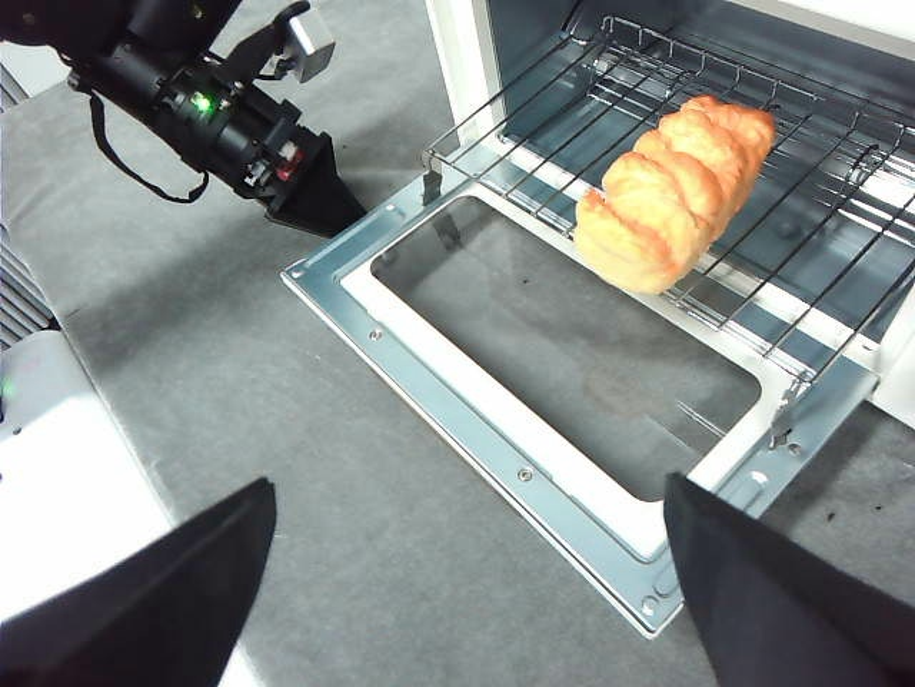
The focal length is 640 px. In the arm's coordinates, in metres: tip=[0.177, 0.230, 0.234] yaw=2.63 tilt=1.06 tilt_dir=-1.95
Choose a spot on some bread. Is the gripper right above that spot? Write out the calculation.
Bread: pixel (674, 193)
Where the gripper would land: below the image
Gap right in the image: about 0.072 m
Gap up in the image: about 0.170 m
Image right, in the arm's axes = (cos(yaw), sin(yaw)) = (cos(2.63), sin(2.63)) = (-0.872, 0.490)
Image up, in the arm's axes = (-sin(yaw), cos(yaw)) = (-0.490, -0.872)
Move = gap right * image right + gap up * image up = 0.072 * (-0.872, 0.490) + 0.170 * (-0.490, -0.872) = (-0.146, -0.113) m
Goal = tip + move = (0.177, 0.230) + (-0.146, -0.113) = (0.031, 0.117) m
Length of the move = sqrt((-0.146)^2 + (-0.113)^2) = 0.185 m
Lined up (within 0.02 m)? 0.185 >= 0.02, so no
